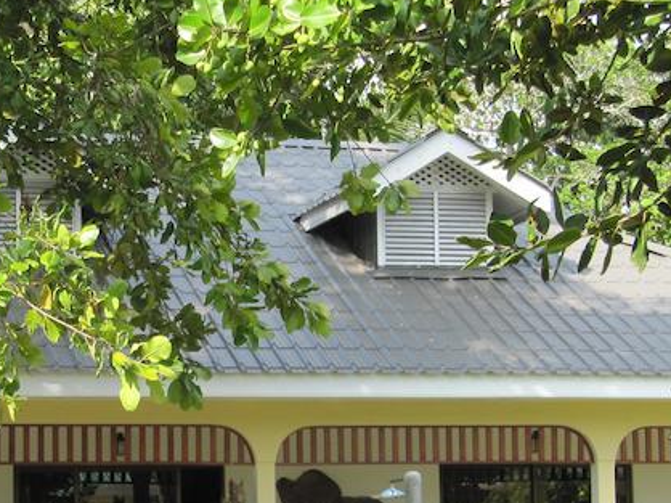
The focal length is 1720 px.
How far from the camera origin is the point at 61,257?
308 inches

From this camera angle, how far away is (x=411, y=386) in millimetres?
14277

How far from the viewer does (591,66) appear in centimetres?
2885

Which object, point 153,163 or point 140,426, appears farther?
point 140,426

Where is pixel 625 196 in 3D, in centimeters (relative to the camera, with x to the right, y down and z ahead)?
(100, -18, 612)

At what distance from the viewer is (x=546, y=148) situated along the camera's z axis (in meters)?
5.96

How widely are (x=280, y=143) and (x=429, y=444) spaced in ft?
31.6

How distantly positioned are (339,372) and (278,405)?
2.96ft

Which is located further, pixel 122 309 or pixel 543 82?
pixel 122 309

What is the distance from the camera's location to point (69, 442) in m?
15.3

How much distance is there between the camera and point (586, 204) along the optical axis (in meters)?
7.39

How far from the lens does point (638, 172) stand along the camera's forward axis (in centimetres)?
507

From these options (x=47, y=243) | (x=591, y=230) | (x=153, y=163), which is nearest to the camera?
(x=591, y=230)

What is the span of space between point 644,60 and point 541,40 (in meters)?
0.92

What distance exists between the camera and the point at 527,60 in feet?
19.3

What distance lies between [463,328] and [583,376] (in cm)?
131

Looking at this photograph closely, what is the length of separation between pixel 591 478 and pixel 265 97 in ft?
34.0

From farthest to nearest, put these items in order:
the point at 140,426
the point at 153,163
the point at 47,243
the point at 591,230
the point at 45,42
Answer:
the point at 140,426
the point at 45,42
the point at 153,163
the point at 47,243
the point at 591,230

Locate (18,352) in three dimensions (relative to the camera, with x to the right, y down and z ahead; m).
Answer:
(-1.64, 0.52, 8.81)

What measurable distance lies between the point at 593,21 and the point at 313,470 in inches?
438

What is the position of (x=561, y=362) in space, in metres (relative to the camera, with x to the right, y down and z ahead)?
(1.90, 0.94, 14.80)

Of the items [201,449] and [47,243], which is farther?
[201,449]

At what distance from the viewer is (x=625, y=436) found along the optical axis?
15.7 m
